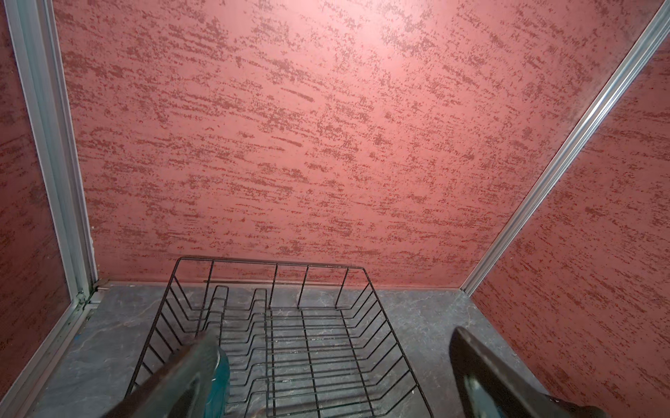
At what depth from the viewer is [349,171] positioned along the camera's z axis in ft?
1.839

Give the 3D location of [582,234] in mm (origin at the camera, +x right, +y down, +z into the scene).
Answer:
(737, 76, 691)

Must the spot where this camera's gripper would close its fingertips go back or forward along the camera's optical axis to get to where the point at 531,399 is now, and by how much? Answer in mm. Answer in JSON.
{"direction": "back", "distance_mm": 34}

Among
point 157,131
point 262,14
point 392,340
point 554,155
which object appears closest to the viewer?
point 262,14

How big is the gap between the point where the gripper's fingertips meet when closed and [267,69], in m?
0.441

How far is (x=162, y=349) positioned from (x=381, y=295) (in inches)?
22.90

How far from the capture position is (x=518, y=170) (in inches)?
28.70

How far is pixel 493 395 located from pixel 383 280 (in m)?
0.775

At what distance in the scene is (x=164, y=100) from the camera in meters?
0.402

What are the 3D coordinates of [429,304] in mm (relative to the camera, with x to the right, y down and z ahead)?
(334, 314, 807)

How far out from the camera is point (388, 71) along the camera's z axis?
1.541 feet

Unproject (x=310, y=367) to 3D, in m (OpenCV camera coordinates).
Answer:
(-0.049, 0.324, 0.508)

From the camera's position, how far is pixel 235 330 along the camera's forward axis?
0.522 metres

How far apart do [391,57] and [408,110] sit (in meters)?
0.109

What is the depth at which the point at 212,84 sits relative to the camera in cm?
40.7

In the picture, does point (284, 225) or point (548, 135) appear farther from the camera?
point (548, 135)

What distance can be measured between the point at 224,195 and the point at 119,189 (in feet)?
0.616

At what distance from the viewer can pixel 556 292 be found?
727 mm

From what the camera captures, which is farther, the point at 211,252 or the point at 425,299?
the point at 425,299

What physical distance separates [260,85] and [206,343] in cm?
43.2

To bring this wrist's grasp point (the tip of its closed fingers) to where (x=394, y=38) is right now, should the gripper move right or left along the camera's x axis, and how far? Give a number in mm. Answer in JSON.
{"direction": "right", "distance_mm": 116}

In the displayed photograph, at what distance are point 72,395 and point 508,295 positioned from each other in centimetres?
114.7

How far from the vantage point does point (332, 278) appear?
2.413 feet

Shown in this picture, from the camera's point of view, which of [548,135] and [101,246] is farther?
[548,135]

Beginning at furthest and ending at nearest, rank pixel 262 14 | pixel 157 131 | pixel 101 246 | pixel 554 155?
pixel 554 155
pixel 101 246
pixel 157 131
pixel 262 14

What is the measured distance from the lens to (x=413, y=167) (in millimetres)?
604

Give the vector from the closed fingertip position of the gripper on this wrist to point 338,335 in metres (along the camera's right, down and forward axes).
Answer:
(0.014, 0.254, 0.502)
